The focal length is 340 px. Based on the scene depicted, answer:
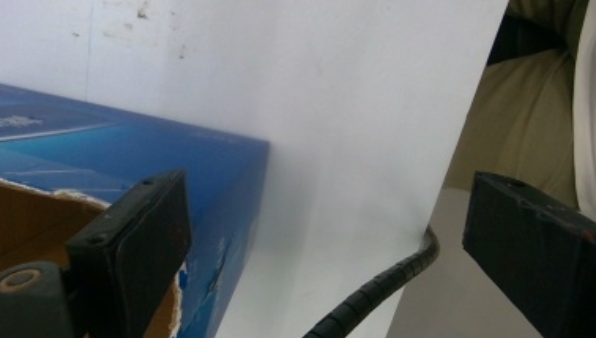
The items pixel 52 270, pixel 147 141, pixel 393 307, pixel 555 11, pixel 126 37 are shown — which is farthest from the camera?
pixel 555 11

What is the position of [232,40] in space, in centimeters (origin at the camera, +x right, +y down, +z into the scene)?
(-4.9, -9.7, 25.6)

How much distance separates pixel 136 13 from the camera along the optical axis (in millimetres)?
257

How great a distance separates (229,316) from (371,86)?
24.0cm

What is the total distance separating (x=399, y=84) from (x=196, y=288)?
0.198 m

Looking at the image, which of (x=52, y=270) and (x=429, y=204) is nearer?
(x=52, y=270)

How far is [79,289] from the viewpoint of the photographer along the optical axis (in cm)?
6.3

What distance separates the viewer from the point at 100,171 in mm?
140

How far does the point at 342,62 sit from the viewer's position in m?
0.253

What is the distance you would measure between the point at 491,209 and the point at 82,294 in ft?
0.310

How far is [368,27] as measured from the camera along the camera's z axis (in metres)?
0.246

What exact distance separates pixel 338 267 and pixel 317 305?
0.139ft

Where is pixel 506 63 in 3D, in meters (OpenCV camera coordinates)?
(0.232, -0.116, 0.378)

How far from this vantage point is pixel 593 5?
1.009 feet

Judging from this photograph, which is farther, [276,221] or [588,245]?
[276,221]

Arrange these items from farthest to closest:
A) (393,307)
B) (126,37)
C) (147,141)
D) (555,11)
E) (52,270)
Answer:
(555,11)
(393,307)
(126,37)
(147,141)
(52,270)

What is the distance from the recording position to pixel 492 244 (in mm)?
88

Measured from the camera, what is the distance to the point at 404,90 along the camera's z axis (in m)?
0.255

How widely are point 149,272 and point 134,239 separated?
10 millimetres

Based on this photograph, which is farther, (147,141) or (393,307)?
(393,307)

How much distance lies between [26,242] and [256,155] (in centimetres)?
17.4

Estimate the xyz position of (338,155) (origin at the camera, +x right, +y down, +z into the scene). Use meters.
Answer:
(0.032, -0.011, 0.271)

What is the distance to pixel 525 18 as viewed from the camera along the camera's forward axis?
38.5 cm
